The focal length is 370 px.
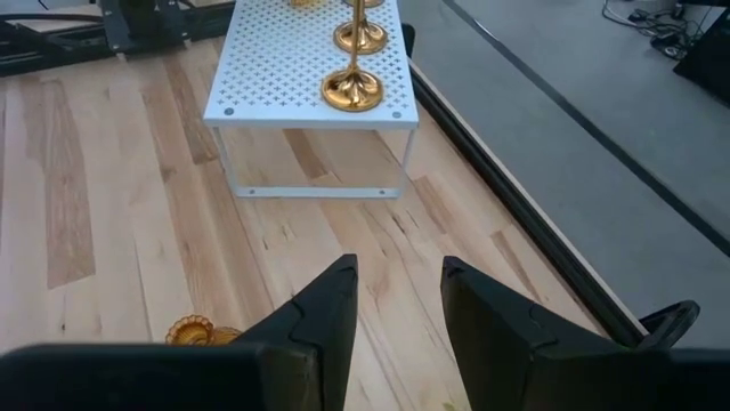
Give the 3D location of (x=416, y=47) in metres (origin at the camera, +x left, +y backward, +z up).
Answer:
(-0.315, -2.235, 0.972)

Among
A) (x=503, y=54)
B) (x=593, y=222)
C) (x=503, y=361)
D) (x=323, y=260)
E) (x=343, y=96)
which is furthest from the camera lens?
(x=503, y=54)

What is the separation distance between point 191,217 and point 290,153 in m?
0.159

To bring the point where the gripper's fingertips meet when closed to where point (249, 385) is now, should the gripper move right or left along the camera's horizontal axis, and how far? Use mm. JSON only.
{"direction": "left", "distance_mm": 22}

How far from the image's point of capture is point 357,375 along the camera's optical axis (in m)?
0.377

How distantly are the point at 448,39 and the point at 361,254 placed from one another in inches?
87.77

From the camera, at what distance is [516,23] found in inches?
97.29

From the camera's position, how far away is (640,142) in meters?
1.905

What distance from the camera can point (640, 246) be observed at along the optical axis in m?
1.549

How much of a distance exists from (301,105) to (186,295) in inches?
9.55

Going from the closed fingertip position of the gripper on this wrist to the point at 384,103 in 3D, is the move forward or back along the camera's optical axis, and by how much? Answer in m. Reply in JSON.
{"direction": "forward", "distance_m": 0.286}

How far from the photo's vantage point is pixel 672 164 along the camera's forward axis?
182.7 cm

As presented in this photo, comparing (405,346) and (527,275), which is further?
(527,275)

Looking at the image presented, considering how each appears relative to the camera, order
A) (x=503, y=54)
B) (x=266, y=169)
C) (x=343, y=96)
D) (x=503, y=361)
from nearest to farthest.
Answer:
(x=503, y=361)
(x=343, y=96)
(x=266, y=169)
(x=503, y=54)

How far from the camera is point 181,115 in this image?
0.555 m

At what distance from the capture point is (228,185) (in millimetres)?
490

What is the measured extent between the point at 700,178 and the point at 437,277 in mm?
2074

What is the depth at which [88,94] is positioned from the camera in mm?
565

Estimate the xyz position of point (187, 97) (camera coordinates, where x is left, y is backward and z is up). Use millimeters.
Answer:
(279, -578, 173)

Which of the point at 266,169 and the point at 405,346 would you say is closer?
the point at 405,346

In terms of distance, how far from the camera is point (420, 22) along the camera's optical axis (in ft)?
7.855

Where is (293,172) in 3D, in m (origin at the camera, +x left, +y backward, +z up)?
(0.099, -0.511, 0.048)

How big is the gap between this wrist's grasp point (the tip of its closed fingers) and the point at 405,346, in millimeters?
317

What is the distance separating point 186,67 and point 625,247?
1723 mm

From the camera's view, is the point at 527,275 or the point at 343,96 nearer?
the point at 343,96

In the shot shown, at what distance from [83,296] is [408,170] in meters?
0.417

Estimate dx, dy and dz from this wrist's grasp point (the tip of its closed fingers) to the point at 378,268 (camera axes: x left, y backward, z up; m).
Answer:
(-0.005, -0.332, -0.054)
